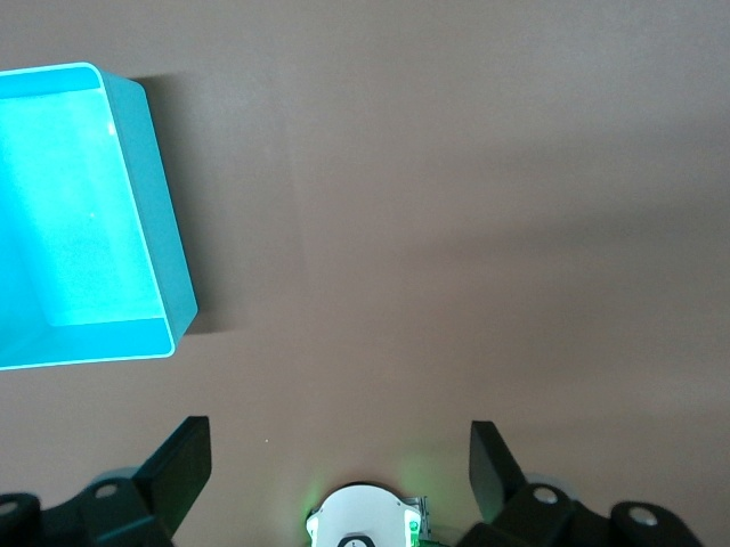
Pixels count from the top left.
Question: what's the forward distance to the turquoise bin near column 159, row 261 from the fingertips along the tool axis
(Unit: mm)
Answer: 350 millimeters

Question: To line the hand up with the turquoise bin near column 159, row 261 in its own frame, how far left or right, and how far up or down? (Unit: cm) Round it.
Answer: left by 23 centimeters, then up by 5 centimeters

